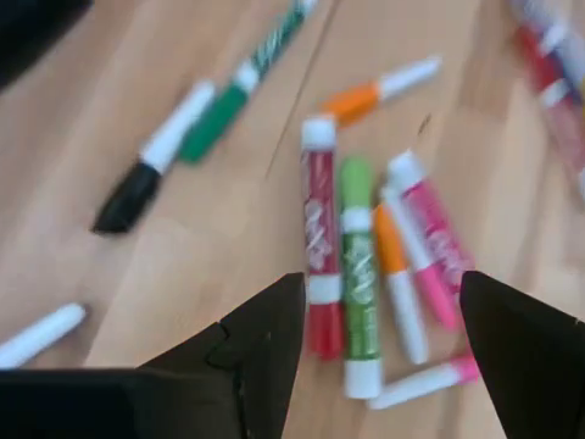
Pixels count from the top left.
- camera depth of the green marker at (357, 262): 201mm
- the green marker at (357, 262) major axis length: 125mm
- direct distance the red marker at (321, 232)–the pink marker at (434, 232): 64mm
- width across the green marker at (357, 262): 17mm
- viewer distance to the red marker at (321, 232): 200mm
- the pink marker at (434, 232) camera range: 218mm
